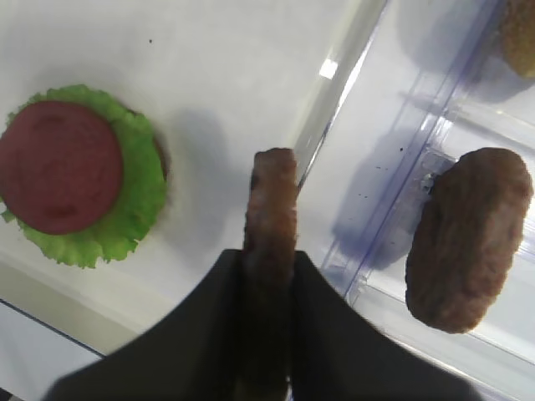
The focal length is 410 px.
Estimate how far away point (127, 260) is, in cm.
28.8
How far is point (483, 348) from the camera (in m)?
0.258
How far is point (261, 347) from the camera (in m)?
0.097
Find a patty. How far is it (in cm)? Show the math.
Position in the image: (60, 150)
Edges: (61, 102), (61, 233)
Size in pixels = 233 - 102 = 131 px
True size ≈ 8.1 cm
Distance from the camera = focal length × true size / size in pixels = 410 × 8.1 / 131 = 25.4 cm
